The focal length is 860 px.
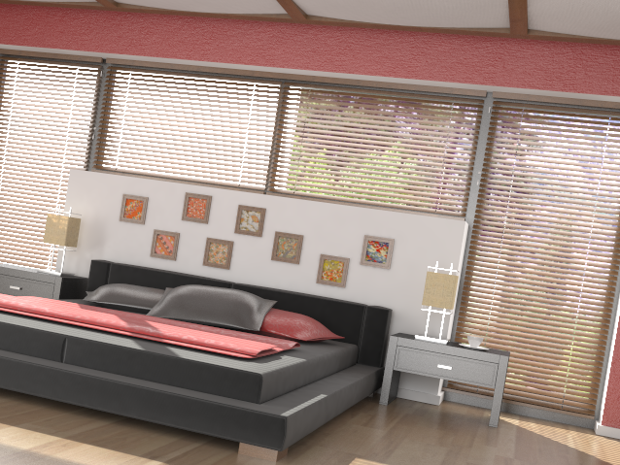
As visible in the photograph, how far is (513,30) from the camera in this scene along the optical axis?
5374 millimetres

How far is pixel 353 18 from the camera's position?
18.4 ft

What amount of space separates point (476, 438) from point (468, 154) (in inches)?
84.4

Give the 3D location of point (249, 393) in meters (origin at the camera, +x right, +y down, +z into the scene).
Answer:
(-0.25, 0.66, 3.51)

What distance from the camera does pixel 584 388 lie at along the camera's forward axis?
565cm

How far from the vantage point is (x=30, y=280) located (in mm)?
5867

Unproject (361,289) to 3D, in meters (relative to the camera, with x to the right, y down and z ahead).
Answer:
(0.34, 0.38, 5.75)

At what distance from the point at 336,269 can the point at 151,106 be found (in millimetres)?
2009

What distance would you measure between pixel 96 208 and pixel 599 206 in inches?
137

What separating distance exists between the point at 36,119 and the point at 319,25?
2388mm

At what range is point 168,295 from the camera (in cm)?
528

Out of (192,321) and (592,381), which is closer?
(192,321)

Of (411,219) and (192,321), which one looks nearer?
(192,321)

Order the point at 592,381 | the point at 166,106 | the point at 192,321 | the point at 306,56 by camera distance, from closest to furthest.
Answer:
the point at 192,321 < the point at 592,381 < the point at 306,56 < the point at 166,106

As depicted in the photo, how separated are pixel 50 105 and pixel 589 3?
4130mm

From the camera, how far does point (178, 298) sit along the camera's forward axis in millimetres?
5220

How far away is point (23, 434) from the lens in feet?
10.2

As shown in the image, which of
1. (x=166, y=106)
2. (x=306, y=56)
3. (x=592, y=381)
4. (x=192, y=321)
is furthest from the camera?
(x=166, y=106)

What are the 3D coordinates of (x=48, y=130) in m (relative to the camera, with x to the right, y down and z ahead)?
(-2.06, -0.80, 6.71)

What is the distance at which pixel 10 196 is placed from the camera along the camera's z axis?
675 centimetres

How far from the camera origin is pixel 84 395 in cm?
352

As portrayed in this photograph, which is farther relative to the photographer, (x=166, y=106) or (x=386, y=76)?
(x=166, y=106)

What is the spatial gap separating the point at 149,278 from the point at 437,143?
7.19 feet
